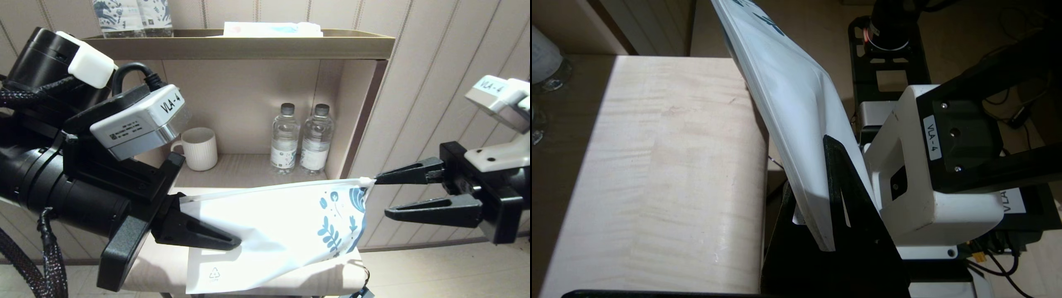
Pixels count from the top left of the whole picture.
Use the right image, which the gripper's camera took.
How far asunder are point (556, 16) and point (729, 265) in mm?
344

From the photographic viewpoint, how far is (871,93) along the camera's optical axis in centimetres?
51.6

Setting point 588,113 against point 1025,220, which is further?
point 1025,220

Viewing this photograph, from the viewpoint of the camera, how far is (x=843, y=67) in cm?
128.5

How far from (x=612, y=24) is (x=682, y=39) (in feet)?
3.244

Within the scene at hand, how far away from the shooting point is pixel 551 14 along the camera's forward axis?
0.305m

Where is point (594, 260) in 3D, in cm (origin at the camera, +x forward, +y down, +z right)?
(27.3, 11.0, -20.7)

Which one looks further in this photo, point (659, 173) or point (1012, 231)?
point (1012, 231)

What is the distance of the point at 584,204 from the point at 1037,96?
5.821 ft

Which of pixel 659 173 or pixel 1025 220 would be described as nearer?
pixel 659 173

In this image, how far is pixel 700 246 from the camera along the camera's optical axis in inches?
11.11

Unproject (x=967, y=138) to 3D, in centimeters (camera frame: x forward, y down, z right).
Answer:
(21.7, -1.1, 13.8)

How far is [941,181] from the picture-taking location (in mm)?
215

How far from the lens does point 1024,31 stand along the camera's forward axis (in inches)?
56.95

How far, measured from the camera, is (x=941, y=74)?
4.309 ft

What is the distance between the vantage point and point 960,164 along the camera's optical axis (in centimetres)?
21.4

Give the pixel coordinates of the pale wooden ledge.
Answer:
(656, 174)

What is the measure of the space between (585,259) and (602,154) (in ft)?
0.380
